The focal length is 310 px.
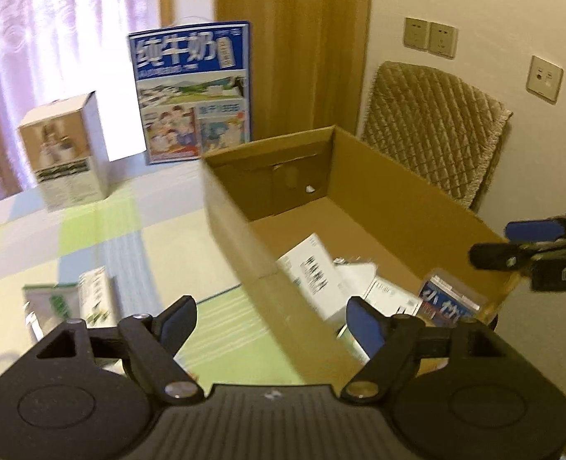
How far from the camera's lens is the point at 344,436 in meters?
0.047

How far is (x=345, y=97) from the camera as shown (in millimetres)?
893

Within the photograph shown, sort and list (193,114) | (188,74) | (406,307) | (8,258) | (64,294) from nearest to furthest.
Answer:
(406,307)
(64,294)
(8,258)
(188,74)
(193,114)

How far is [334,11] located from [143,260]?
0.782 m

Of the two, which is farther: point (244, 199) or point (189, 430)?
point (244, 199)

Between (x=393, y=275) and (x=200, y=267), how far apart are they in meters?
0.253

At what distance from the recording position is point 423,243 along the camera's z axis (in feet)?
1.178

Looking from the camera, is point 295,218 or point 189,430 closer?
point 189,430

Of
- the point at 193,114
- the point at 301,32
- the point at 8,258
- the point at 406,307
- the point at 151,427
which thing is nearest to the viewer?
the point at 151,427

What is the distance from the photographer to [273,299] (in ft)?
0.868

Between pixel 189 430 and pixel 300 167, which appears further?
pixel 300 167

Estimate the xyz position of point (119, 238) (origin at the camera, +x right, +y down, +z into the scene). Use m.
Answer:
(-0.244, 0.013, 0.421)

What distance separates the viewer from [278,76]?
72.5 cm

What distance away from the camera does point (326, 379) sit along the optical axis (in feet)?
0.708

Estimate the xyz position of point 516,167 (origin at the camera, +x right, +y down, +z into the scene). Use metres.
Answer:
(0.568, -0.149, 0.584)

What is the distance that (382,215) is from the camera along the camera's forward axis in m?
0.412

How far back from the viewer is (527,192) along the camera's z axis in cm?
57.8

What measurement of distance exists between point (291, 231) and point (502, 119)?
0.539m

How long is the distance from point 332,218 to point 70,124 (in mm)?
448

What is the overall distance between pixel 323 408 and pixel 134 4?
4.932 ft

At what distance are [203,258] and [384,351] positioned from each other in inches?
13.80

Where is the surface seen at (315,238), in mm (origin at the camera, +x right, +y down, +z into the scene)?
(37, 9, 350)

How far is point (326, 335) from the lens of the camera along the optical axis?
0.623ft
